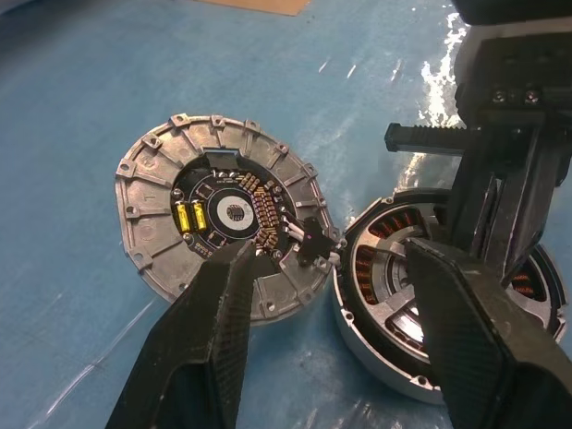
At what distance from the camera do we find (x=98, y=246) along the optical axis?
204 millimetres

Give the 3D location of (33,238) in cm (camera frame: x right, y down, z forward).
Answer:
(-14.7, 1.4, 21.0)

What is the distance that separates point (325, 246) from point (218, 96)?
0.596 ft

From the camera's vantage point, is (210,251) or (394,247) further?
(394,247)

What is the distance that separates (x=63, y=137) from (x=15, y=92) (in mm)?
90

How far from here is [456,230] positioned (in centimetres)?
13.2

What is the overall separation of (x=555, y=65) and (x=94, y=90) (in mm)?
310

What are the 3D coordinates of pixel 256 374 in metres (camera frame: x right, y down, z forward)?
(-0.013, 0.069, 0.156)

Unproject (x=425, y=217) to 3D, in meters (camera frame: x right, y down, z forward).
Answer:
(0.064, 0.001, 0.167)

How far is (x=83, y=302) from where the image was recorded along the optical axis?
0.602 feet

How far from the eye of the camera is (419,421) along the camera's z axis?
141mm

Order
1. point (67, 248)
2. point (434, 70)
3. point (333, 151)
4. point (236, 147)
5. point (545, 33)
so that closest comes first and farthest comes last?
1. point (545, 33)
2. point (236, 147)
3. point (67, 248)
4. point (333, 151)
5. point (434, 70)

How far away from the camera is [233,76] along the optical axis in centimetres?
29.8

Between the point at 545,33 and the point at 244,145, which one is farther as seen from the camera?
the point at 244,145

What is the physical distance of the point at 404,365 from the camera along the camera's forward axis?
133 millimetres

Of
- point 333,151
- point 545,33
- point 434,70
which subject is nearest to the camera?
point 545,33

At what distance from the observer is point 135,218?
125 mm

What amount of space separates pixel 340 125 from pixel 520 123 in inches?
5.61

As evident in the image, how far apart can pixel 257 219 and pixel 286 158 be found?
0.102 ft

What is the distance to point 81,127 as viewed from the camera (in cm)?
27.0

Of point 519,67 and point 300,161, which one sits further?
point 300,161

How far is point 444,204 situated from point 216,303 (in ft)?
0.437

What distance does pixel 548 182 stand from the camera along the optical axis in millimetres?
121
